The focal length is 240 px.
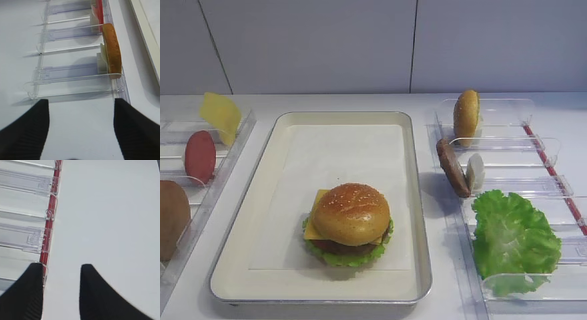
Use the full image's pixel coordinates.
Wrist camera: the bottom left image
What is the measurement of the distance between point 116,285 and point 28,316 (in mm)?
253

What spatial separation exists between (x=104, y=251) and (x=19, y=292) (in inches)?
10.50

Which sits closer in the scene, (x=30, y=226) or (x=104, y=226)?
(x=30, y=226)

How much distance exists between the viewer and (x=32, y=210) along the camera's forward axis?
1.177ft

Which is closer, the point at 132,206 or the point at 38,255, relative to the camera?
the point at 38,255

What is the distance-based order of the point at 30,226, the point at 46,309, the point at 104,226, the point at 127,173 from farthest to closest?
the point at 127,173, the point at 104,226, the point at 30,226, the point at 46,309

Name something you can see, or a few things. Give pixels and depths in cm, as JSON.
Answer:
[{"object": "red strip", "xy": [53, 194], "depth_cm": 38.0}]

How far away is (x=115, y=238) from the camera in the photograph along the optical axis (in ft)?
1.196

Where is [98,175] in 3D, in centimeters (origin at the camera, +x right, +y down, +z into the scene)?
(3.3, -11.8, 43.5)

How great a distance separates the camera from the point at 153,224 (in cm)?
39.7

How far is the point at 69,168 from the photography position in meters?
0.430

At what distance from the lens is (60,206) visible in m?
0.375

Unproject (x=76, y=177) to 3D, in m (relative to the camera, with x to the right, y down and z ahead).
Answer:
(-0.006, -0.112, 0.420)

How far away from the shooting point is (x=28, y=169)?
0.405 meters

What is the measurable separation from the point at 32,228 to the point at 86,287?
9.98 inches

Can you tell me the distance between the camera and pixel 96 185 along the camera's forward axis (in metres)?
0.420

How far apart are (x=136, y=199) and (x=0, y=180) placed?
0.768ft

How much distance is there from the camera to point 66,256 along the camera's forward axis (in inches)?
12.93
